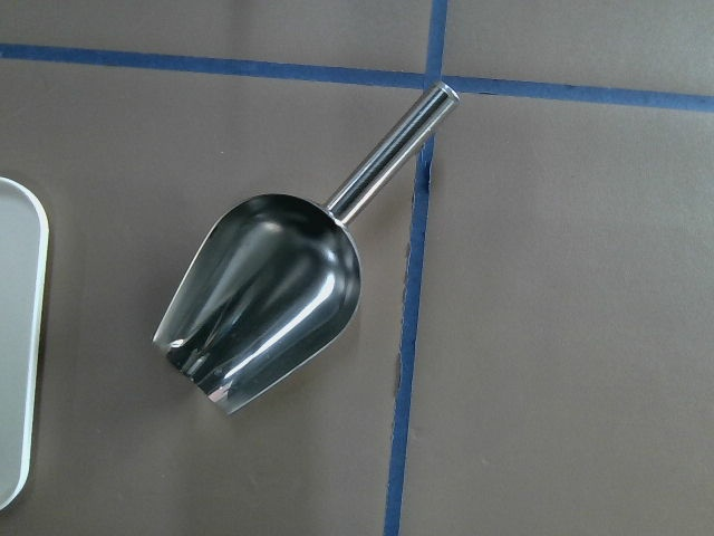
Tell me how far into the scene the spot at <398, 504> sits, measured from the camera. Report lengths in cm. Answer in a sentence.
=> The spot at <398, 504> appears at a camera distance of 33.9 cm.
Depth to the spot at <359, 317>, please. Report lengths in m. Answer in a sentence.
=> The distance between the lens and the spot at <359, 317> is 0.338 m.
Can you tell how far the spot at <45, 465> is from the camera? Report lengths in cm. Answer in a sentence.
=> The camera sees the spot at <45, 465> at a depth of 34.6 cm.
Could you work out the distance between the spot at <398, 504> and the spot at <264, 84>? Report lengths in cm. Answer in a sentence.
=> Between the spot at <398, 504> and the spot at <264, 84>, the distance is 28.9 cm.
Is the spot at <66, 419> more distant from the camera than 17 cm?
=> Yes.
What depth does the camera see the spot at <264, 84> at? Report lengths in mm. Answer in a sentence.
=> The distance from the camera to the spot at <264, 84> is 338 mm.
